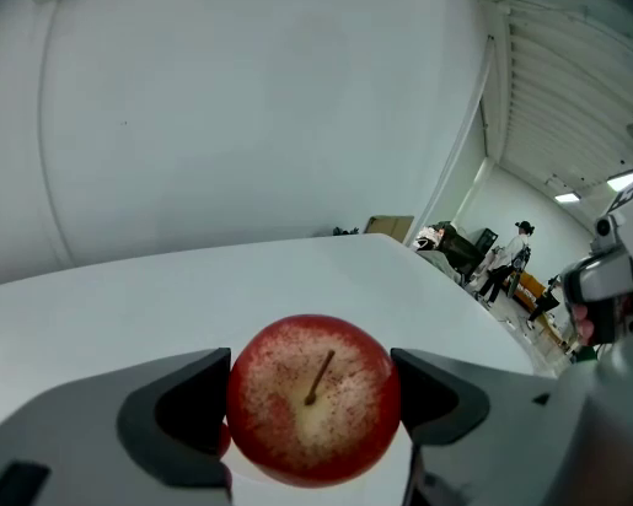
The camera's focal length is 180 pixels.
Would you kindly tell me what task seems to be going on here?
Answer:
The gripper seems to be grasping or picking up a piece of fruit at a white table.
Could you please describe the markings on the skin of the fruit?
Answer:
Its red skin has a pale, cream-coloured patch around the stem, mottled with red speckles.
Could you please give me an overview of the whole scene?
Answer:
A two-jawed gripper has a red apple between its dark pads, above a white table. A plain white wall rises behind the table, and to the right is a bright indoor space with ceiling lights. A person in a dark cap and light top is in the background, near assorted equipment.
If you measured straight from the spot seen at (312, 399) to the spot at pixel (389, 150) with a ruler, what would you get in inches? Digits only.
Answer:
32.2
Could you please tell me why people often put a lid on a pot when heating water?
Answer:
A lid keeps heat and steam in, so the water boils sooner.
